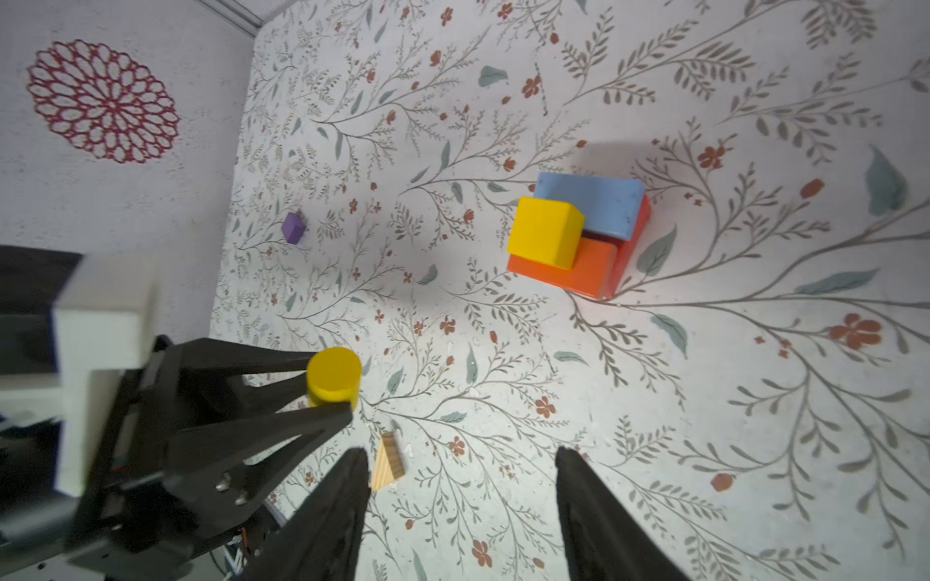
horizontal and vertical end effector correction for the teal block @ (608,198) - right by 8 cm; up by 4 cm
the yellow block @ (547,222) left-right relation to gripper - right
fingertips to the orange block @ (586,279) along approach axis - 10 cm
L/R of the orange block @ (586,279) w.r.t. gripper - right
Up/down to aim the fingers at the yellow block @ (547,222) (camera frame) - up
